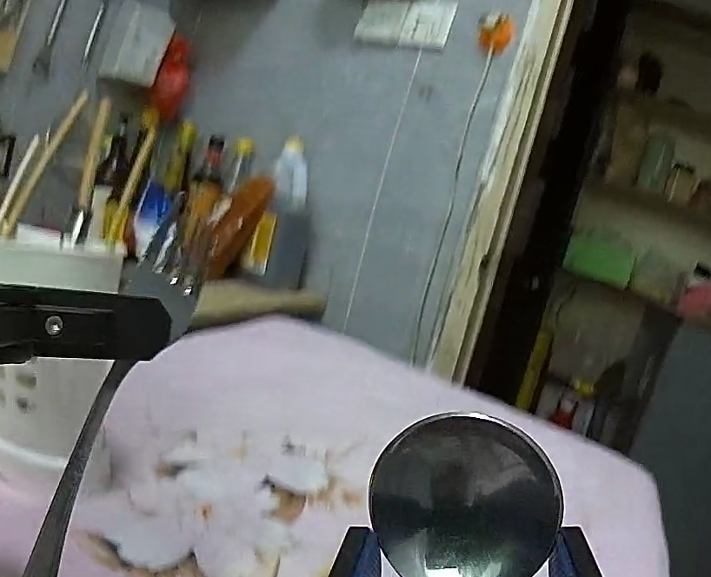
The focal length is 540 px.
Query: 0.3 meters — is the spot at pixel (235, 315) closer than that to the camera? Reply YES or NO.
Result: NO
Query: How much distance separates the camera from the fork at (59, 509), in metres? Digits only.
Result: 0.111
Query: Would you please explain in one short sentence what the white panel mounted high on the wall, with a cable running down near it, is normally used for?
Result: It looks like an electrical switch or socket panel, which is normally used to control or supply electricity.
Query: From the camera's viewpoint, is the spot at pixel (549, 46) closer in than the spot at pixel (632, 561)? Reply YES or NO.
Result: NO
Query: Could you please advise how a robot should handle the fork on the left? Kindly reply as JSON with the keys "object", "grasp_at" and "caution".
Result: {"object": "fork", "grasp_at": "the handle", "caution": "keep the pointed tines away from people and avoid knocking nearby items"}
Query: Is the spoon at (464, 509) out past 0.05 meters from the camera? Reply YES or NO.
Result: YES
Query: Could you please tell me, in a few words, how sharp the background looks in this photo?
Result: Somewhat soft and blurry
